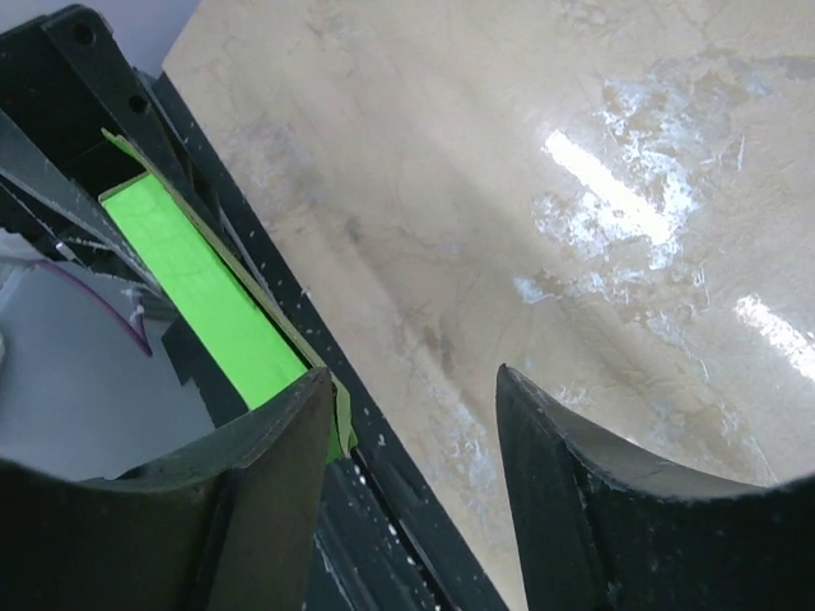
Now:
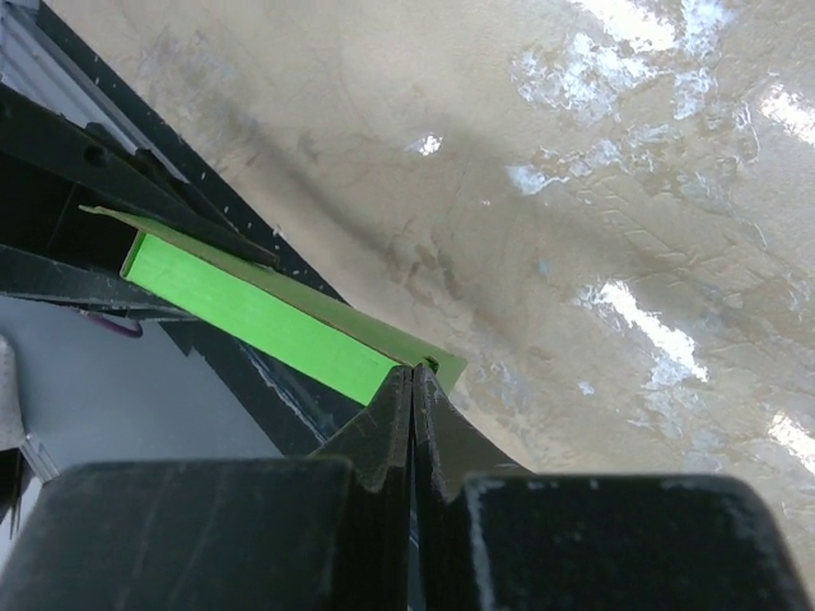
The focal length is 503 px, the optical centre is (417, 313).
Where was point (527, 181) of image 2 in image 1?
[528, 292]
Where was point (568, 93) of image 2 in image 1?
[572, 233]
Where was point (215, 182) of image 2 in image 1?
[262, 240]
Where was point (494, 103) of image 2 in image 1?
[514, 228]
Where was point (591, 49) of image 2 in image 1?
[595, 205]
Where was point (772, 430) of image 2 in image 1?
hidden
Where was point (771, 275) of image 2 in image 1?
[709, 403]
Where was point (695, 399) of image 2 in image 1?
hidden
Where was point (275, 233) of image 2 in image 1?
[303, 293]
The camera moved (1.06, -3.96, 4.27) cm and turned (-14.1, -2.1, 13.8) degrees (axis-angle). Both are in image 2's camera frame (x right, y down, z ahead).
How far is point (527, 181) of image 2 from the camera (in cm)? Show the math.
Match in image 1: (528, 292)
Lens distortion: small
With the camera's turn undone = (528, 292) rotated by (14.1, 2.1, -13.8) degrees = (529, 134)
Shift in y = 134 - 181 = -47 px
Pixels from centre = 134 - 313 = -179 px
Depth = (focal length · move down - pixels from centre · move ahead) / shift = (503 · (-3.96) - (-179) · 4.27) / (-47) = (-1991.88 - (-764.33)) / (-47) = -1227.55 / (-47) = 26.1 cm
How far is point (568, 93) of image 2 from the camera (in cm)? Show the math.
Match in image 1: (572, 233)
Lens distortion: small
With the camera's turn undone = (572, 233) rotated by (14.1, 2.1, -13.8) degrees = (565, 56)
Shift in y = 56 - 93 = -37 px
Pixels from centre = 56 - 313 = -257 px
Depth = (focal length · move down - pixels from centre · move ahead) / shift = (503 · (-3.96) - (-257) · 4.27) / (-37) = (-1991.88 - (-1097.39)) / (-37) = -894.49 / (-37) = 24.2 cm
